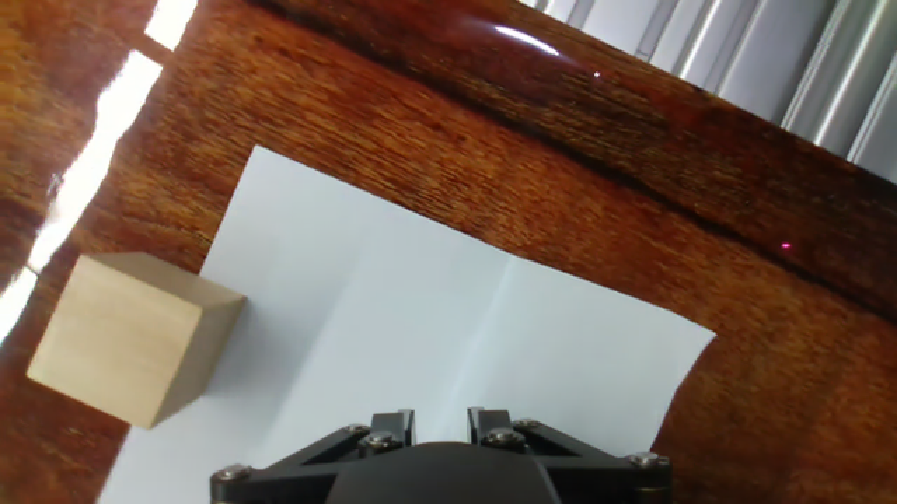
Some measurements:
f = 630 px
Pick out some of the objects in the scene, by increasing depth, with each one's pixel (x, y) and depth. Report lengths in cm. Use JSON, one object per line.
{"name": "wooden cube", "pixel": [136, 339], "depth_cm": 27.6}
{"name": "white paper sheet", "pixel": [360, 305], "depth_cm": 33.6}
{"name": "silver corrugated metal panel", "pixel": [833, 98], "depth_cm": 33.8}
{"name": "silver corrugated metal panel", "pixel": [763, 77], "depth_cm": 33.8}

